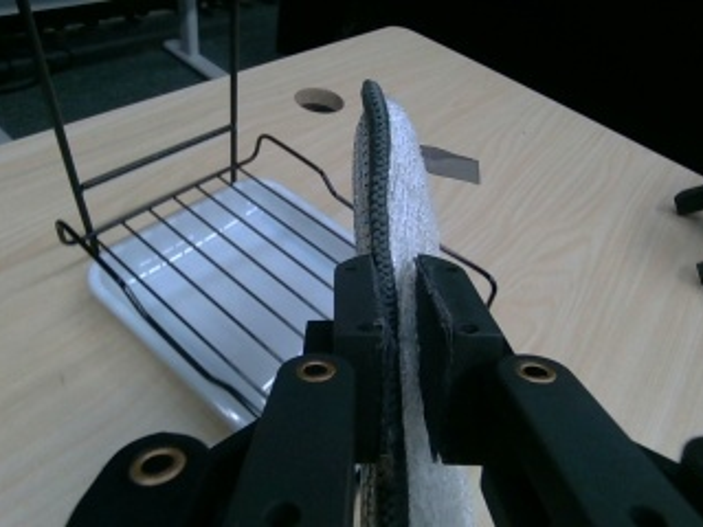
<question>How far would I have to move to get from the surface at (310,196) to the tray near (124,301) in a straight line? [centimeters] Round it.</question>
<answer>17 centimeters</answer>
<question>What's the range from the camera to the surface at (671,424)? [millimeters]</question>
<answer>287 millimeters</answer>
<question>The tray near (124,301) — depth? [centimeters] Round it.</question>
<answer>25 centimeters</answer>
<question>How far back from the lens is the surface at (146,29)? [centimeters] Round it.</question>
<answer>203 centimeters</answer>
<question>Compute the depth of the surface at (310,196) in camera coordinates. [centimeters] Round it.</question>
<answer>37 centimeters</answer>
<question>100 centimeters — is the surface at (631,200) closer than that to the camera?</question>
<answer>Yes</answer>
